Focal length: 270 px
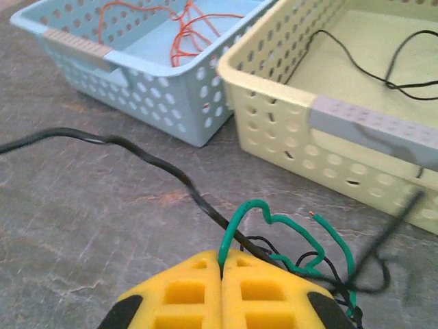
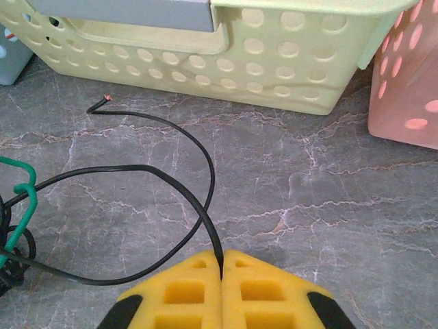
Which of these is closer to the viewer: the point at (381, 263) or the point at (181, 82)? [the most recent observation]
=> The point at (381, 263)
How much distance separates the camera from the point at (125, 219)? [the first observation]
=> 19.8 cm
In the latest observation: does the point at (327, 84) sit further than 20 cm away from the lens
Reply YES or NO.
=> NO
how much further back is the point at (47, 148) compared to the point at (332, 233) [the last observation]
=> 3.9 cm
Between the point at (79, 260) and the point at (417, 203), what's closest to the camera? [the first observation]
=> The point at (417, 203)
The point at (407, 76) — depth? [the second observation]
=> 10.2 cm
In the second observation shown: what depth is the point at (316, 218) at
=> 13.7 cm
